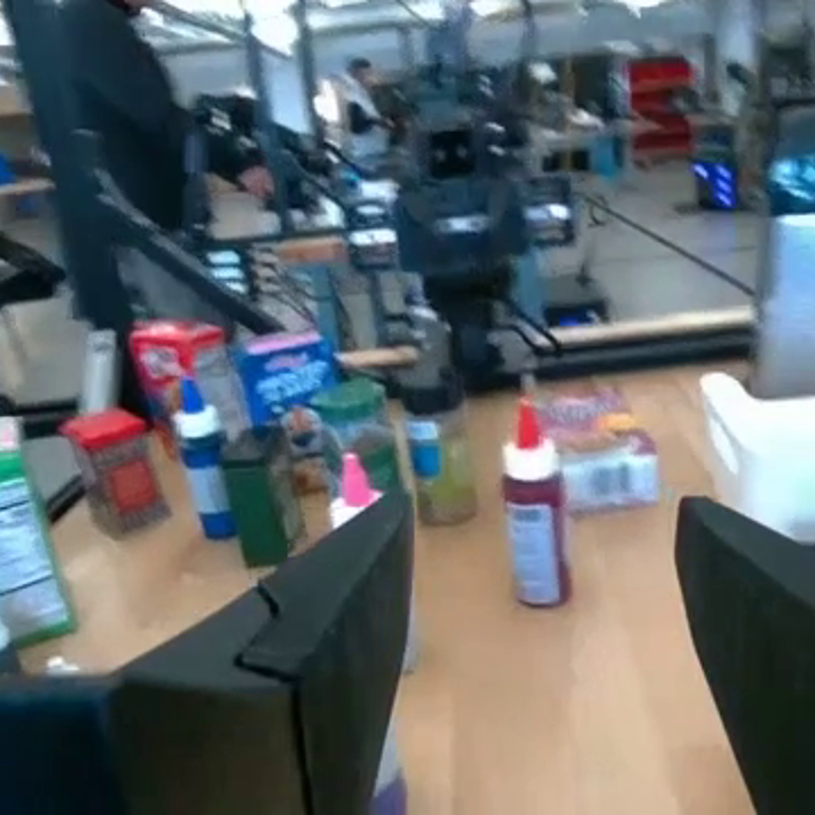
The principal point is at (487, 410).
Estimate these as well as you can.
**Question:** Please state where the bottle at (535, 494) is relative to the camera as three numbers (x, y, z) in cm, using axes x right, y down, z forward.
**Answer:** (2.7, 4.9, 39.8)

